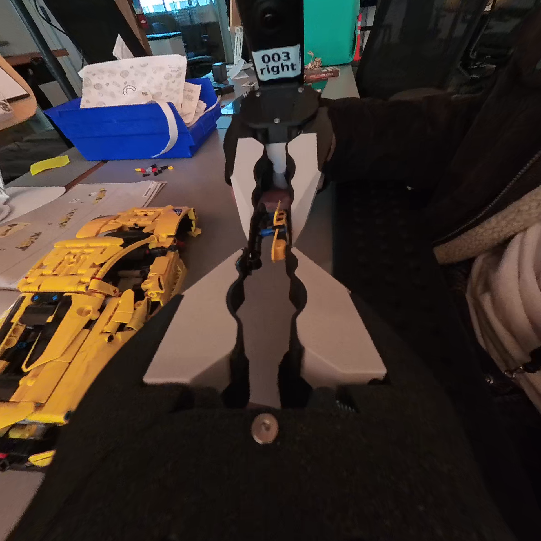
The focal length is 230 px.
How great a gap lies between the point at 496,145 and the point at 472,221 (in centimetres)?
7.1

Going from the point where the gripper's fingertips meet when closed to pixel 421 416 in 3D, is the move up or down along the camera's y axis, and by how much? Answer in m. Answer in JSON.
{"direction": "down", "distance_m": 0.050}

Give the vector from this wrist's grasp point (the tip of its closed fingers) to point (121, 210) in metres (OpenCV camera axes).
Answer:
(-0.241, -0.083, 0.216)

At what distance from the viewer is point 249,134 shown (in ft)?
0.67

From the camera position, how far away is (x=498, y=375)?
0.611 feet

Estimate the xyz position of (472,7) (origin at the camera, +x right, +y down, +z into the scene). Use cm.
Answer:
(65.3, -85.0, 73.3)

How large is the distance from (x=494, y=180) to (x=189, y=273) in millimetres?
324

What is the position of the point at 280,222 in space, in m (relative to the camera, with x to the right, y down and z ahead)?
(0.007, -0.035, 0.164)

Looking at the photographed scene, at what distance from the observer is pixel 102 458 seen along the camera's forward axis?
48 mm

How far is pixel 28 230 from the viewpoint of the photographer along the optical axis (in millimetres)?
333

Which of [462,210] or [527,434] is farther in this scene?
[462,210]

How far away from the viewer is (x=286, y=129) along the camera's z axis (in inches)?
8.01

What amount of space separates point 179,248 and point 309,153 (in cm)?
19.7

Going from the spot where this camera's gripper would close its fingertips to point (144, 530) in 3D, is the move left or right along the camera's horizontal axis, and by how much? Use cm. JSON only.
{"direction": "left", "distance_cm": 2.1}

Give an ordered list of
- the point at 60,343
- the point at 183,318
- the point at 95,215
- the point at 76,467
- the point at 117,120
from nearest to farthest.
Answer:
the point at 76,467 → the point at 183,318 → the point at 60,343 → the point at 95,215 → the point at 117,120

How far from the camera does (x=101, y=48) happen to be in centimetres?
101.1

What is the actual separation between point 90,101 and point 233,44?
3.751 ft

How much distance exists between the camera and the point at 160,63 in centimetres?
50.7

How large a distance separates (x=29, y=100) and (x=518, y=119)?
636mm

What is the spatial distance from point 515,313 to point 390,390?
0.21m

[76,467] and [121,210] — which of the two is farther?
[121,210]

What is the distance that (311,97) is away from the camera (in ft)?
0.67

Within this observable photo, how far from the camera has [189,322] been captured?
0.08 m

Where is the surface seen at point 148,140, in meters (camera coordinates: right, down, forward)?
(-0.252, -0.267, 0.468)

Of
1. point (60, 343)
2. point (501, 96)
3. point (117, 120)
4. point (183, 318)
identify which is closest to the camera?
point (183, 318)

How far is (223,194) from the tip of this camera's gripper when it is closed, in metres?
0.26

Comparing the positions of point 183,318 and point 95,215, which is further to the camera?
point 95,215
